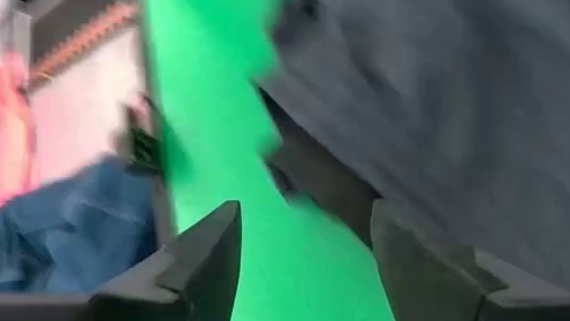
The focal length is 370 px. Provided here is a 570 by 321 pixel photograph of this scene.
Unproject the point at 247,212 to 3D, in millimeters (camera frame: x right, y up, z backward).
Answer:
(-40, -54, -389)

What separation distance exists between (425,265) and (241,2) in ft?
1.53

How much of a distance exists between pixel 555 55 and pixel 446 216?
6.16 inches

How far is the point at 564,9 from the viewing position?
30.6cm

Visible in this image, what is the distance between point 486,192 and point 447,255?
0.848 feet

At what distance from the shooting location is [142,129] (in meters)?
0.45

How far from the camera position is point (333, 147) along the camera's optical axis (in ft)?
1.15

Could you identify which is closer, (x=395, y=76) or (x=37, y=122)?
(x=395, y=76)

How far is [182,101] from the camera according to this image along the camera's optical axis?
1.564 ft

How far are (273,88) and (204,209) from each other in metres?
0.15

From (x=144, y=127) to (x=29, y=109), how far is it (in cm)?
247.1

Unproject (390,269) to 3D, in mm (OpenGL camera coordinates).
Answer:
(27, -28, -97)

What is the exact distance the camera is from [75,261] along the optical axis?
1.694 ft

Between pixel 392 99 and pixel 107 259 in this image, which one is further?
pixel 107 259

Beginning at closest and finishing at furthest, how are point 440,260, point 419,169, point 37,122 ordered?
1. point 440,260
2. point 419,169
3. point 37,122

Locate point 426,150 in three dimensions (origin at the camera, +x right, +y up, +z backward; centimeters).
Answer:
(12.1, 0.9, -32.2)

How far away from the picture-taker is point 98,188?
55.1 centimetres

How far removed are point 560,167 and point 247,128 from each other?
0.29 metres

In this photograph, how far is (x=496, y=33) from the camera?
325 millimetres

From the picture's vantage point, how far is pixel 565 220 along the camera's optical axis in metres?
0.27

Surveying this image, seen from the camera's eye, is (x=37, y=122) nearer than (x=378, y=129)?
No

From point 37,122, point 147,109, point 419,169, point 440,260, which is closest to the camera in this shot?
point 440,260

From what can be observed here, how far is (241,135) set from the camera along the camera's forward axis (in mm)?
419
